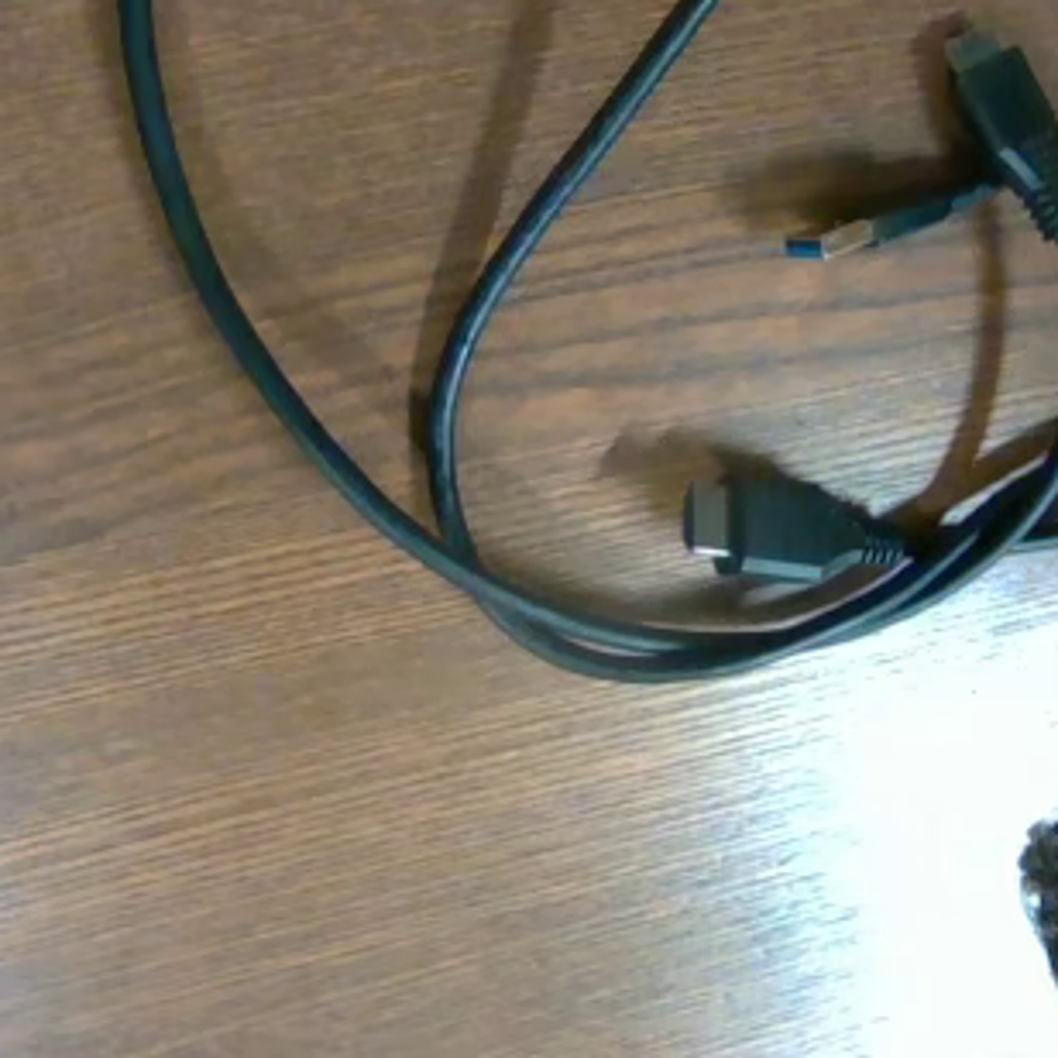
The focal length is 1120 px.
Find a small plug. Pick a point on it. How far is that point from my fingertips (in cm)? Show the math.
Where the fingertips would meet: at (523, 836), depth ~ 9.5 cm
Small plug: at (774, 527), depth ~ 22.2 cm
Forward = object depth - fingertip depth = 22.2 - 9.5 = 12.7 cm
Right of the fingertips ~ 4.9 cm
Down from the fingertips ~ -1.7 cm
Total distance = sqrt(forward**2 + right**2 + down**2) = sqrt(12.7**2 + 4.9**2 + (-1.7)**2) = 13.7 cm
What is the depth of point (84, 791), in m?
0.219
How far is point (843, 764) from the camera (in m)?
0.252
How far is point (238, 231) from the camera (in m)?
0.207
